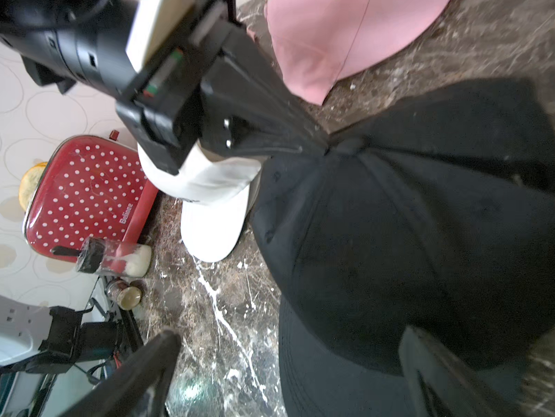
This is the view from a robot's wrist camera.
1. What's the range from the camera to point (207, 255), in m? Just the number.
0.358
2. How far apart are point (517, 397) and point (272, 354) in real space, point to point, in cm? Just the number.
19.1
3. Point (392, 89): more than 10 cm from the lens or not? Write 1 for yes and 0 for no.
1
